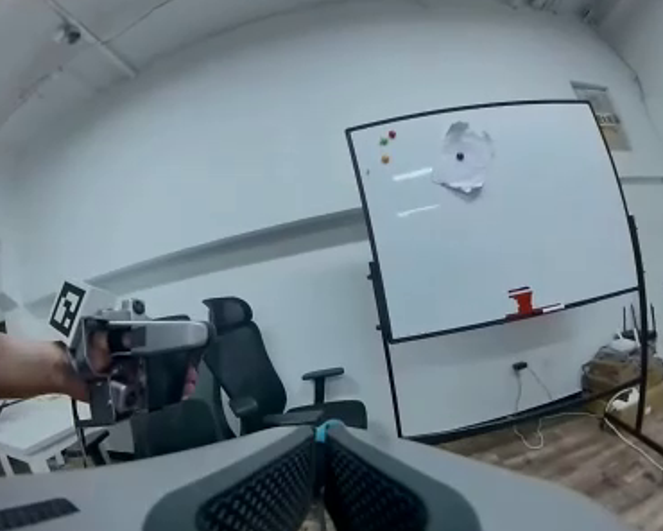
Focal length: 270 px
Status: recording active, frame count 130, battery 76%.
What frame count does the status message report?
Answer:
The reported frame count is 130.
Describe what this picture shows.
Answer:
A wide-angle view of a white-walled office shows a whiteboard on a black-framed stand, a dark office chair, and a person's arm reaching in from the left with a hand-held device, with gripper jaws at the bottom edge.
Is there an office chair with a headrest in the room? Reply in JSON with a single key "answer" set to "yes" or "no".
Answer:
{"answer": "yes"}
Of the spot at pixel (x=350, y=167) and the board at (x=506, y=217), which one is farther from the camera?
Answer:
the spot at pixel (x=350, y=167)
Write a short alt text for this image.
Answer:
Gripper's view of an office with a whiteboard, a black chair and a hand holding a device.
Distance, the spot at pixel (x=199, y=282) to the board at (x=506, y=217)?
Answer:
about 5.3 feet
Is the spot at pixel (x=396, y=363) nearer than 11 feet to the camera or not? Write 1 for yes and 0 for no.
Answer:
1
